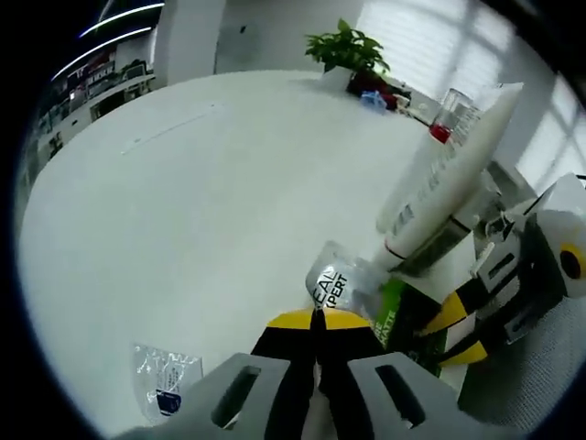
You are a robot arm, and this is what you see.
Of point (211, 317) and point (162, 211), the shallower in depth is point (211, 317).
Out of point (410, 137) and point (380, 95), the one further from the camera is point (380, 95).
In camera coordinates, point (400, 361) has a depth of 5.1 centimetres.
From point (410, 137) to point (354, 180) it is 40.3 centimetres.
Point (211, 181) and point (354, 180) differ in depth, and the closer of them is point (211, 181).
